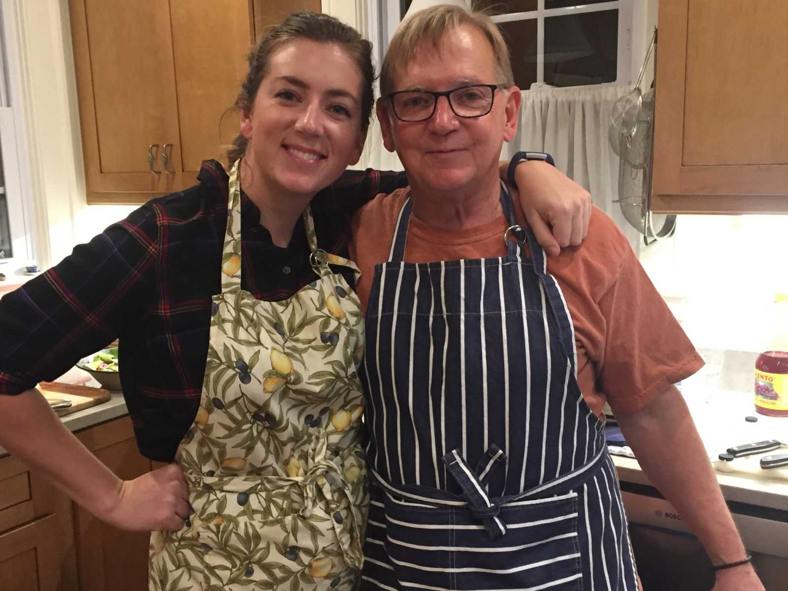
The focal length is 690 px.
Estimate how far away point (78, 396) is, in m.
1.923
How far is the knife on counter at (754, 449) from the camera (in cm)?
151.1
